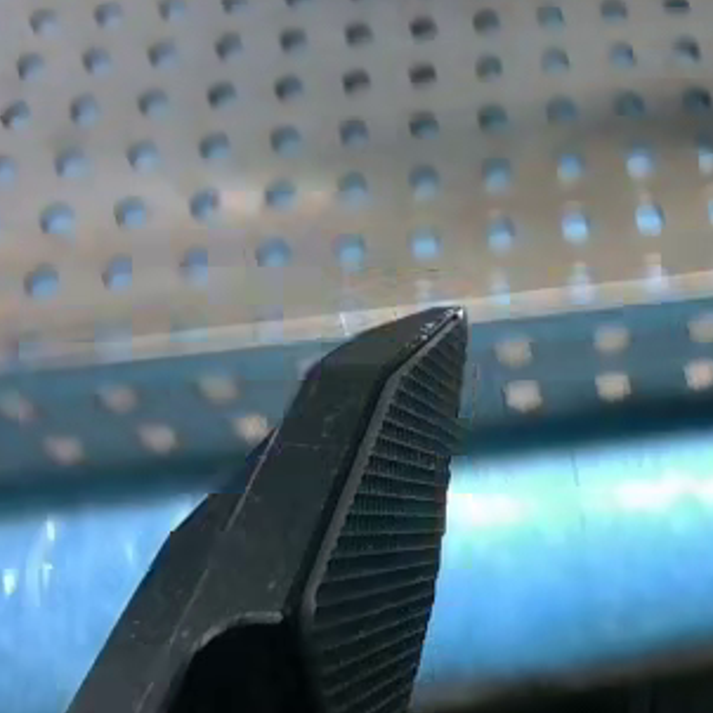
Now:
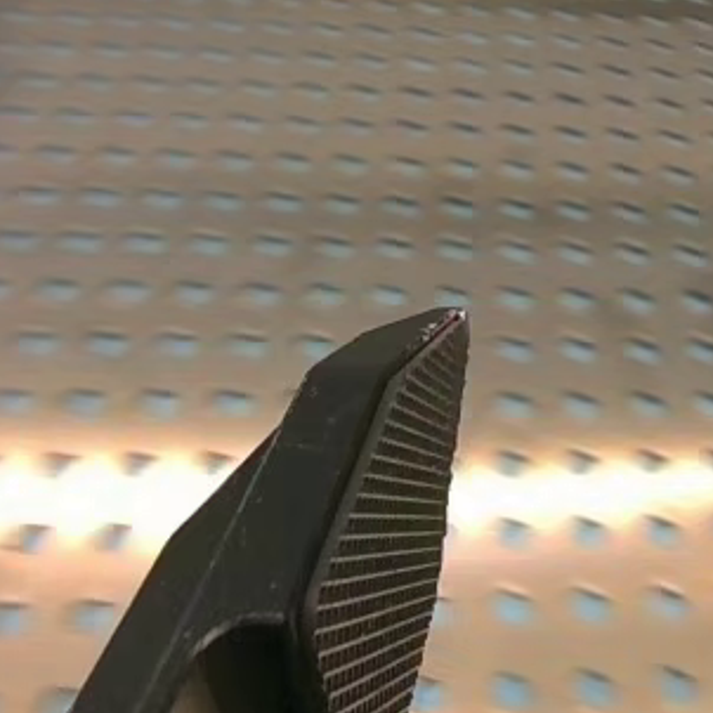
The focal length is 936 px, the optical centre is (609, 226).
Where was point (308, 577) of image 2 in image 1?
on the gripper
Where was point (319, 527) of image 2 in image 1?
on the gripper
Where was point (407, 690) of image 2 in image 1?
on the gripper
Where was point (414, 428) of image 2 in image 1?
on the gripper
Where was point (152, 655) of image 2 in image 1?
on the gripper
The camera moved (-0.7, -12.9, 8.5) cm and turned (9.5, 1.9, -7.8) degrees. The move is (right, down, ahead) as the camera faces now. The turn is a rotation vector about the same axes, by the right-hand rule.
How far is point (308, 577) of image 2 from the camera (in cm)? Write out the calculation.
Same point in image 1: it moves with the camera, so can't triangulate
Estimated depth ≈ 6.1 cm
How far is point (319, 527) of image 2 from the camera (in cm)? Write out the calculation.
Same point in image 1: it moves with the camera, so can't triangulate
Estimated depth ≈ 6.4 cm
